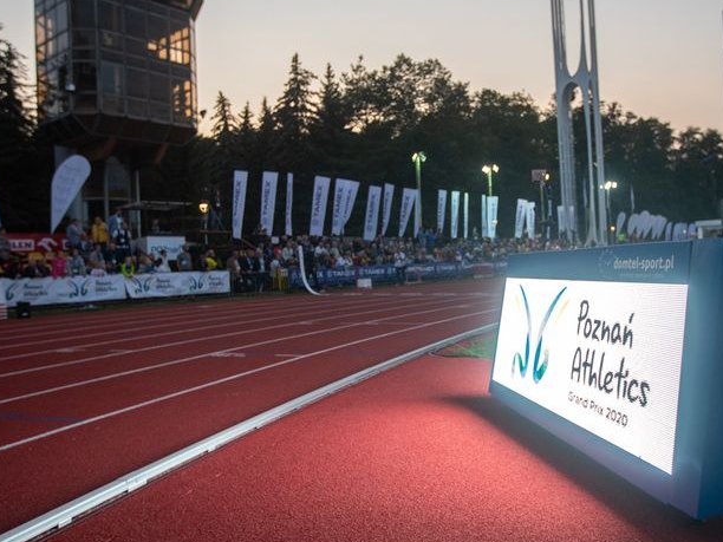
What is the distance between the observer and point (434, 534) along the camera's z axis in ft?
10.8

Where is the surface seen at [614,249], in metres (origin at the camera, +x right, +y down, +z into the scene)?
(1.58, -0.13, 3.92)

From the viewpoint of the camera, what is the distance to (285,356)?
379 inches

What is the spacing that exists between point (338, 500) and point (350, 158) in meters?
61.1

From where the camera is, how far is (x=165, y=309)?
20.4 metres

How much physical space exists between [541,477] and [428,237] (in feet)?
126

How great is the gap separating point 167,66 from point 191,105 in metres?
2.52

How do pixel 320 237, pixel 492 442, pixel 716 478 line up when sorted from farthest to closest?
1. pixel 320 237
2. pixel 492 442
3. pixel 716 478

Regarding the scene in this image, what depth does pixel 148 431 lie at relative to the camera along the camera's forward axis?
5.64 metres

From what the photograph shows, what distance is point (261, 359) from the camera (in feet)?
30.8

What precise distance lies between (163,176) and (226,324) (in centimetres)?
5056

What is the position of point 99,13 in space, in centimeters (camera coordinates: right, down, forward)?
(-1380, -1365, 3477)

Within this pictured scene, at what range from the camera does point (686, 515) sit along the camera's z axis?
3.20 meters

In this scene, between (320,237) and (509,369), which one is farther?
(320,237)

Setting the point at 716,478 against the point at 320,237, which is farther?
the point at 320,237

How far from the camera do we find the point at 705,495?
2928 millimetres

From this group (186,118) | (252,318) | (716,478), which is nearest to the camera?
(716,478)

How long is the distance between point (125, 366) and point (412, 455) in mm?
5909

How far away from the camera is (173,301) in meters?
24.1

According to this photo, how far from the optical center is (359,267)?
99.2 ft

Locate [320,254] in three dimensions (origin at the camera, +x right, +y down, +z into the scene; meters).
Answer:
(-1.87, -0.78, 30.34)

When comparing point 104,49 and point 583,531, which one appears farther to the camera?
point 104,49

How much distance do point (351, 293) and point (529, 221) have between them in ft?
93.1
